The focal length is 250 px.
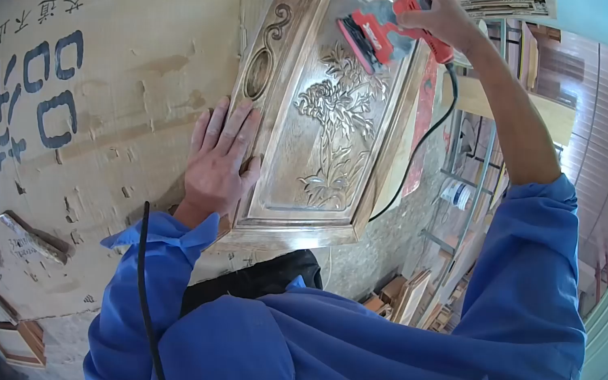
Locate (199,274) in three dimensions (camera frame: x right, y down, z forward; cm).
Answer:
(-19.6, 15.9, 41.6)

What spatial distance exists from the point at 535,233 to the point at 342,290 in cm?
247.1

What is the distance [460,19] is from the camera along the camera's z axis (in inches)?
8.20

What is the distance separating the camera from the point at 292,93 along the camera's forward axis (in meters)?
0.35

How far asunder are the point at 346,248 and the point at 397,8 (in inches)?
75.52

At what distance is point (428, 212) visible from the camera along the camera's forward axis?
2.73m

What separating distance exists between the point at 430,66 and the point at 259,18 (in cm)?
49.8

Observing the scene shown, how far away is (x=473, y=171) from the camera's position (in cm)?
341.4

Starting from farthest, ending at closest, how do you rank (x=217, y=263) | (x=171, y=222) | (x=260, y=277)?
(x=260, y=277)
(x=217, y=263)
(x=171, y=222)

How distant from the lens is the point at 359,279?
249.9cm

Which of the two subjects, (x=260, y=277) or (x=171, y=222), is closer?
(x=171, y=222)

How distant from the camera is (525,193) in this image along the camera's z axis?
204 mm

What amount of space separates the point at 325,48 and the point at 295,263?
0.46 m

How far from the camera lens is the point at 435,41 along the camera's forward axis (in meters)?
0.26

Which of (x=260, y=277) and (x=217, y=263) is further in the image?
(x=260, y=277)

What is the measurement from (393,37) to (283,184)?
293mm

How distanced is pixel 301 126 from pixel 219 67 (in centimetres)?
16.1

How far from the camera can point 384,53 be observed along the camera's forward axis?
1.021ft

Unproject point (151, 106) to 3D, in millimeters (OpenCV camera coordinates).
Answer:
(-198, -104, 263)

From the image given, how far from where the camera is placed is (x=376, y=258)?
248.2 cm

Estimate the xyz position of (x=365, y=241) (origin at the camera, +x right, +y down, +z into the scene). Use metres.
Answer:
(0.553, 0.473, 2.164)

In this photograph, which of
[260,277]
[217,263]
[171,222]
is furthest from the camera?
[260,277]
